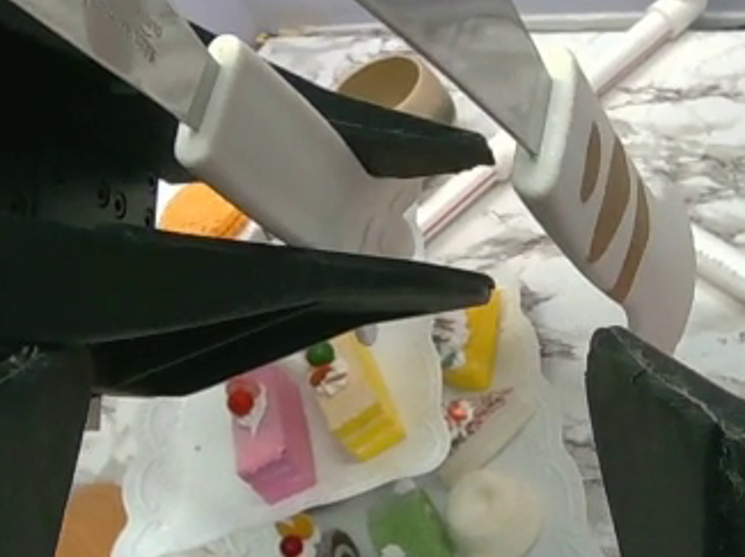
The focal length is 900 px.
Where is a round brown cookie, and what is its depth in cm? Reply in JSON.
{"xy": [95, 521], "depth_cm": 67.3}
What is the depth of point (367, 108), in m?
0.180
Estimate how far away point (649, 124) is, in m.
0.702
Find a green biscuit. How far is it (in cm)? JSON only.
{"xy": [404, 521], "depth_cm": 50.9}
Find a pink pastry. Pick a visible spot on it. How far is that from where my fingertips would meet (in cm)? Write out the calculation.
Where the fingertips would meet: pixel (338, 347), depth: about 14.9 cm
Pink pastry: pixel (271, 452), depth: about 43.2 cm
Ahead = object depth - fingertip depth = 43.2 - 14.9 = 28.3 cm
Right of the fingertips: about -4.3 cm
Down from the fingertips: about 8.8 cm
Distance = sqrt(ahead^2 + right^2 + down^2) = sqrt(28.3^2 + (-4.3)^2 + 8.8^2) = 29.9 cm
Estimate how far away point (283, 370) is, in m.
0.458
